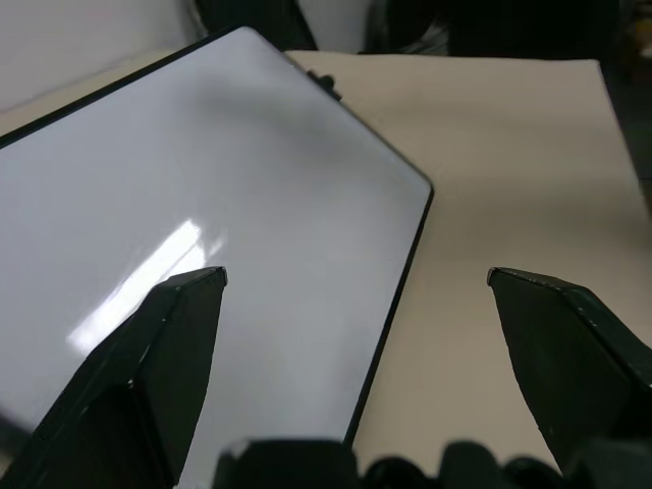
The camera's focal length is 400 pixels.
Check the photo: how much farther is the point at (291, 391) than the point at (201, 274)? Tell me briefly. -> The point at (291, 391) sits 8.8 cm further back.
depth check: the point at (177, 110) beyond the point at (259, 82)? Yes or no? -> No
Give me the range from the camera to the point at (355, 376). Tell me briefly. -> Its depth is about 20.1 cm.
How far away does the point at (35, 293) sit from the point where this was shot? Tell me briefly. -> That's 14.6 cm.
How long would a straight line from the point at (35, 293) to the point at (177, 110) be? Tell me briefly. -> My estimate is 12.7 cm.
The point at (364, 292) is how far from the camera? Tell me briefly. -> Depth: 23.2 cm.
